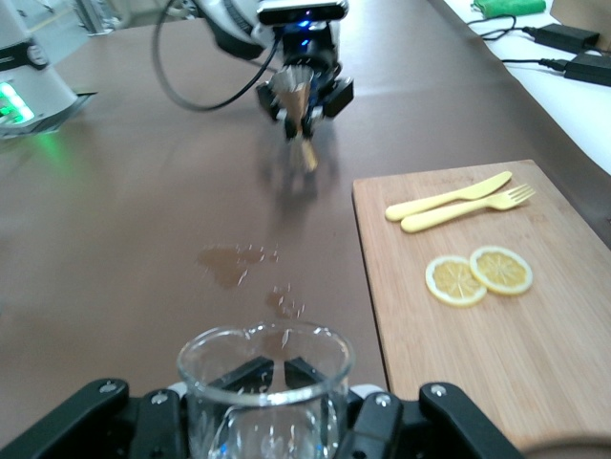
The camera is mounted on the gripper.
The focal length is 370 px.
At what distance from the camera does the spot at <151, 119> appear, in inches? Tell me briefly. Along the camera's viewing axis, the spot at <151, 119> is 29.8 inches out.
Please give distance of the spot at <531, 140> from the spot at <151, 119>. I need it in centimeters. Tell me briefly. Straight-line distance, the spot at <531, 140> to the spot at <151, 119>: 69.3 centimeters.
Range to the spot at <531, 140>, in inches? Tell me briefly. The camera sees the spot at <531, 140> at a depth of 21.2 inches.
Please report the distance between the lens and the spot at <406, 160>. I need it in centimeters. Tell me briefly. Relative to the camera, the spot at <406, 160> sits at a depth of 54.5 centimeters.
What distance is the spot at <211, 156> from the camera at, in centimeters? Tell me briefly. The camera is separated from the spot at <211, 156> by 62.1 centimeters.
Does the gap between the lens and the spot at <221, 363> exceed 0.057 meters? yes
